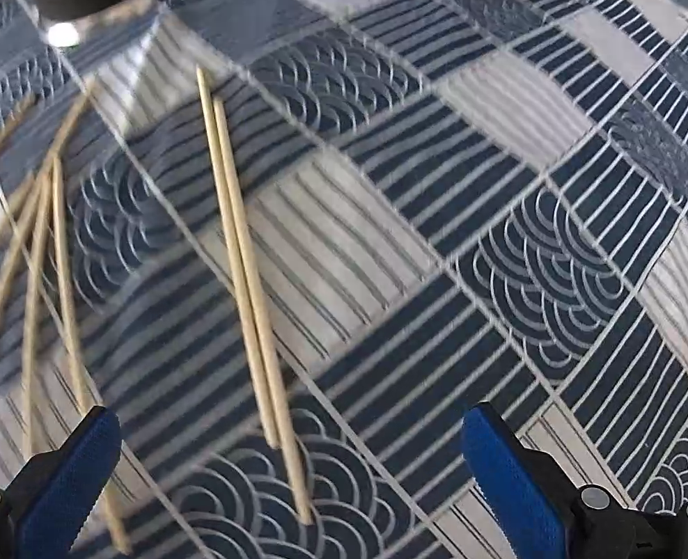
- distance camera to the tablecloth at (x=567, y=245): 19.4cm
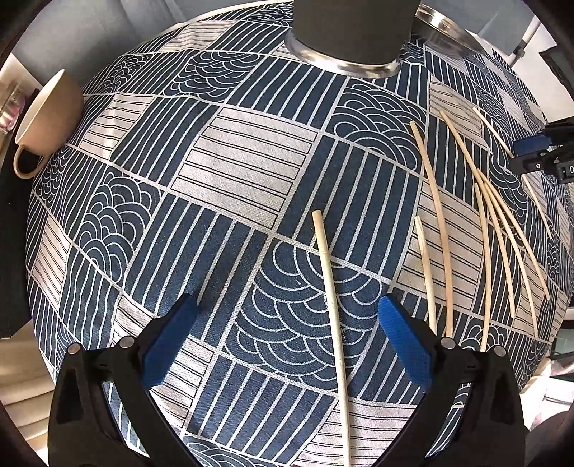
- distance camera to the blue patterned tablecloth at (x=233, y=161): 12.6cm
